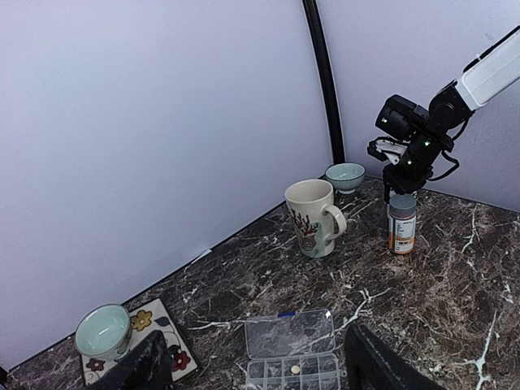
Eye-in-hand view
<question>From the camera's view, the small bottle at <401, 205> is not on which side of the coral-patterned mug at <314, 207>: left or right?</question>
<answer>Left</answer>
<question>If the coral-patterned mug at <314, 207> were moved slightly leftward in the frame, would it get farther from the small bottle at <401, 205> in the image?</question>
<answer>Yes</answer>
